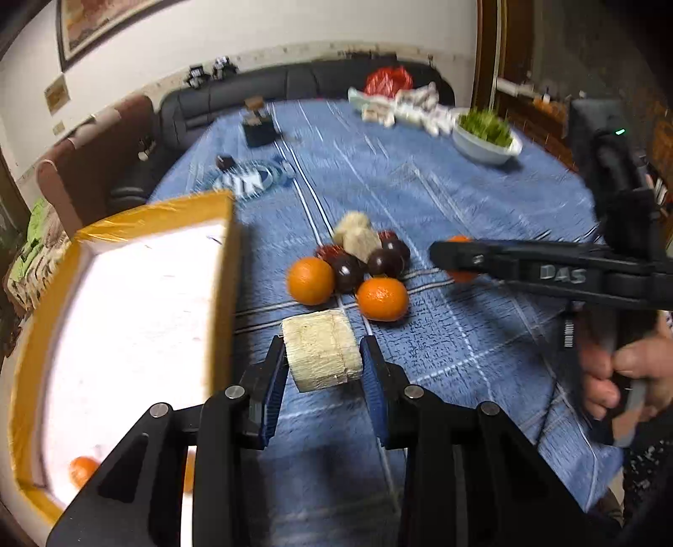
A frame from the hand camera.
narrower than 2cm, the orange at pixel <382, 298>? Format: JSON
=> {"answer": false}
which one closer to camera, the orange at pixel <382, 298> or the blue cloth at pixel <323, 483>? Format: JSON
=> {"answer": "blue cloth"}
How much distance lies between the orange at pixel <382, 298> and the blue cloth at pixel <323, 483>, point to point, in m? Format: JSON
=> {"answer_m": 0.124}
